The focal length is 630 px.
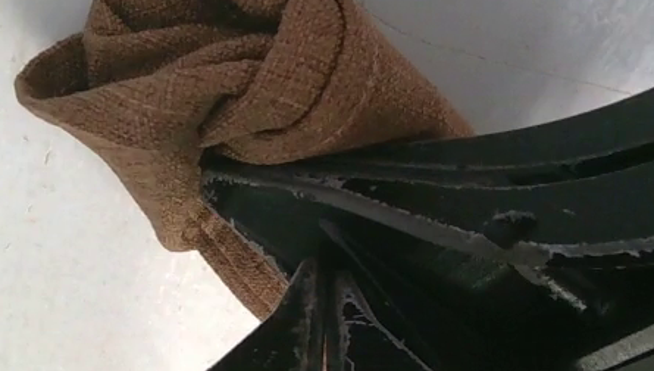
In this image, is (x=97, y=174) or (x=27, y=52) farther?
(x=97, y=174)

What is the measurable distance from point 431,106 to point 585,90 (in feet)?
0.219

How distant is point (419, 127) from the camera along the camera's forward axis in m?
0.139

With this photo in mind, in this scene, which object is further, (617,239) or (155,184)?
(155,184)

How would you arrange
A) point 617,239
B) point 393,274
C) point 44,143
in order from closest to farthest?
point 617,239 < point 393,274 < point 44,143

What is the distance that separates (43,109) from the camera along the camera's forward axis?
4.64 inches

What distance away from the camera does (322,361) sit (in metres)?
0.094

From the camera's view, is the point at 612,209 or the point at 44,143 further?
the point at 44,143

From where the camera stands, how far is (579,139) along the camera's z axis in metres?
0.119

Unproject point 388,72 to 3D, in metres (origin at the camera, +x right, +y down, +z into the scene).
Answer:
(0.012, -0.022, 0.127)

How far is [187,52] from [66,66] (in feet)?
0.094

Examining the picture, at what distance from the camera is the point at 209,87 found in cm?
11.6

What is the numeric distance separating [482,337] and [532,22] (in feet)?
0.273

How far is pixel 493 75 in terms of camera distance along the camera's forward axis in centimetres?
17.1

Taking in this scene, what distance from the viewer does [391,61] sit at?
0.130 metres

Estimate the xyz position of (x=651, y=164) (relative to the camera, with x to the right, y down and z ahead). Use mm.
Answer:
(52, -3, 100)

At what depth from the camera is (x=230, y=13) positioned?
13.1cm

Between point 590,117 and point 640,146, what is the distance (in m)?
0.017

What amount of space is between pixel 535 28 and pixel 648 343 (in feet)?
0.306

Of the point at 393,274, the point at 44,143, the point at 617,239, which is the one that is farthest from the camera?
the point at 44,143

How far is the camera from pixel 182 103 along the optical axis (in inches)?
4.56

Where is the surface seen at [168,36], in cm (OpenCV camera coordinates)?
(-3.2, -3.0, 12.8)

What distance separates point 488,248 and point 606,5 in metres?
0.090
